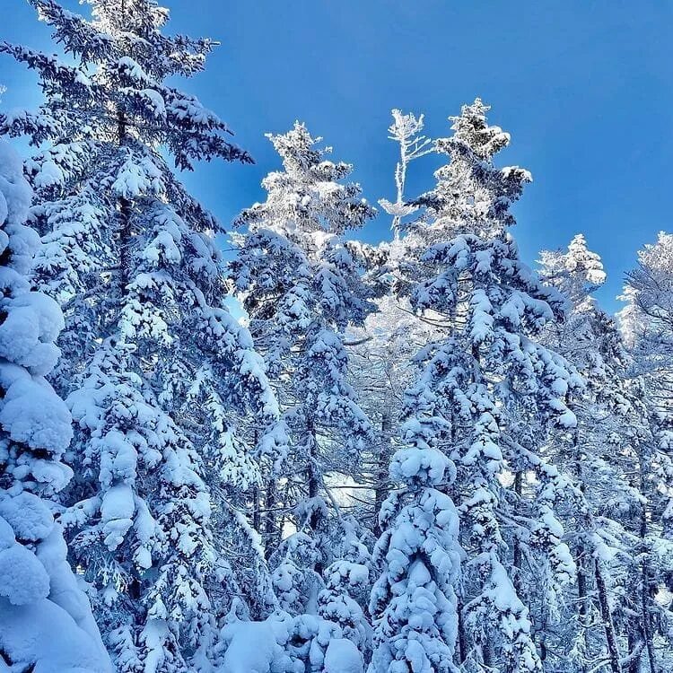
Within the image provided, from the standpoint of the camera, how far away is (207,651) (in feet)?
25.8

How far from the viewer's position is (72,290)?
719 centimetres

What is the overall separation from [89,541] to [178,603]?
160 cm

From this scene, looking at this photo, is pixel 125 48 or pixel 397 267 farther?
pixel 397 267

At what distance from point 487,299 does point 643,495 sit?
37.1 feet

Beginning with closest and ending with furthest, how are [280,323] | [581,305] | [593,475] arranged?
1. [280,323]
2. [593,475]
3. [581,305]

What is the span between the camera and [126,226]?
363 inches

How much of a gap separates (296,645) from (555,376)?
7.55 meters

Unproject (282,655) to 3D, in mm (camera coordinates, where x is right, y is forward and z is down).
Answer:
(-846, 7301, 4972)

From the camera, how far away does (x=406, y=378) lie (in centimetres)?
1884

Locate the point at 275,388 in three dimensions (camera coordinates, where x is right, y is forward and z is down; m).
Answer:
(-1.78, 13.73, 1.54)

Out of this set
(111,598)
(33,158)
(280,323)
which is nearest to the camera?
(111,598)

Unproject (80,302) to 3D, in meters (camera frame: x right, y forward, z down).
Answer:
(-4.50, 8.22, -0.59)

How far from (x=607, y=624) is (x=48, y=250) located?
17.3m

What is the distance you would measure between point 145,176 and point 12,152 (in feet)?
16.8

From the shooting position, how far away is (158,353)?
8969 millimetres

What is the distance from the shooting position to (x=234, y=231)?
758 inches

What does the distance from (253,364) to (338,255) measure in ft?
18.7

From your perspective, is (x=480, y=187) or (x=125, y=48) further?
(x=480, y=187)

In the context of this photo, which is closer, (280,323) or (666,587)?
(280,323)

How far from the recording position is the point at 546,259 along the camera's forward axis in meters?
23.4

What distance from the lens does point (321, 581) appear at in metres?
10.7

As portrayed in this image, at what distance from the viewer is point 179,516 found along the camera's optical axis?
7168 millimetres
